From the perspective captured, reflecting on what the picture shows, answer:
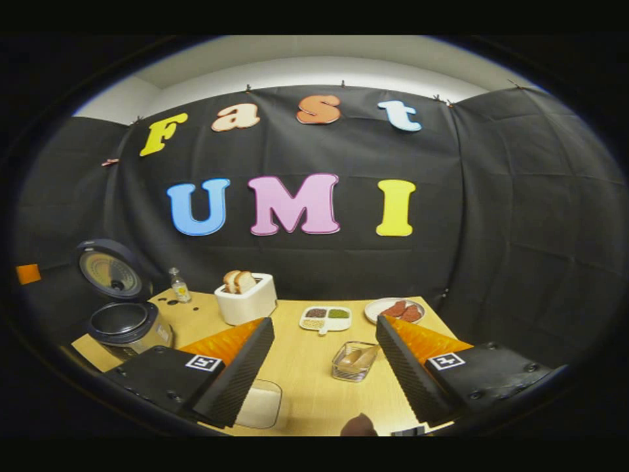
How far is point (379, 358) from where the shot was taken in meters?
0.359

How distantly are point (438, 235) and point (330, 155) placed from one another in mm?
570

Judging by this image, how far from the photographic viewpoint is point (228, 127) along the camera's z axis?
636mm

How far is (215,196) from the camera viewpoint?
0.710m

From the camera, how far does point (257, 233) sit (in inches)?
29.08

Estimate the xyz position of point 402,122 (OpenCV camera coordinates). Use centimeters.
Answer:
(35.0, -54.5, 61.4)

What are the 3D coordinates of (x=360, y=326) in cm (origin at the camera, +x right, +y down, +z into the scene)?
(13.4, 30.2, 52.2)

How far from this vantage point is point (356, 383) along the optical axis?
28.2cm

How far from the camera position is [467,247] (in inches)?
26.65

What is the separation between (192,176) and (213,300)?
1.989 feet

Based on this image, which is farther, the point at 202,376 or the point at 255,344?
the point at 255,344

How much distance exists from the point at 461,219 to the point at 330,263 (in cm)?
63.3

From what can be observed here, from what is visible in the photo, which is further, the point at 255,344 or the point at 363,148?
the point at 363,148

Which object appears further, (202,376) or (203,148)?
(203,148)

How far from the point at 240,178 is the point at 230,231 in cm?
23.7

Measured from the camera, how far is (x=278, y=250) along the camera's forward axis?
0.750 m

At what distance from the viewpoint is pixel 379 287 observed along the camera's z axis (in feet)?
2.522
